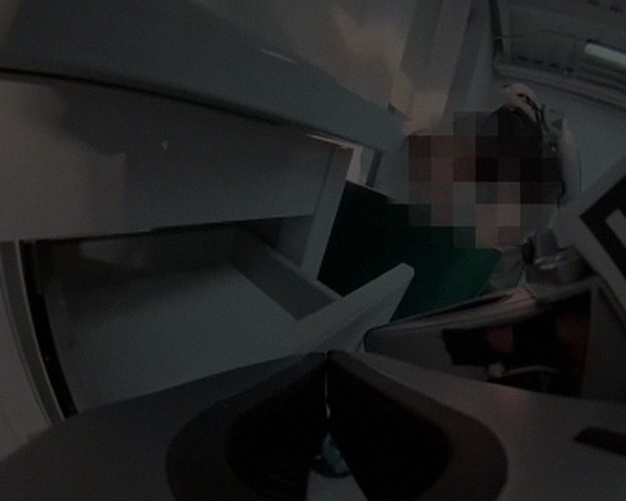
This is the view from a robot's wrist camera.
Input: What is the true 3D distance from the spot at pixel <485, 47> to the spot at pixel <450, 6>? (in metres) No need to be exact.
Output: About 1.2 m
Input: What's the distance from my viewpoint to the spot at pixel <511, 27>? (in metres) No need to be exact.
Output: About 2.2 m
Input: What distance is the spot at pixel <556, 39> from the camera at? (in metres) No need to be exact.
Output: About 2.0 m
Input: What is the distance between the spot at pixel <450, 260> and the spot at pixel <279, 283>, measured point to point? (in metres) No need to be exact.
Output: About 0.3 m
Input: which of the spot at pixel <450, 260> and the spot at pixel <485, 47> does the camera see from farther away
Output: The spot at pixel <485, 47>
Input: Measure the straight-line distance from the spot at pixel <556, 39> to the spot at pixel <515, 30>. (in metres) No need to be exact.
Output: About 0.5 m
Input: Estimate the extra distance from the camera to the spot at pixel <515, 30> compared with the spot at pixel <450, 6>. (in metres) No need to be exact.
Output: About 0.7 m
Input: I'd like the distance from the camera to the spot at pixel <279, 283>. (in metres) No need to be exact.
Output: About 0.3 m
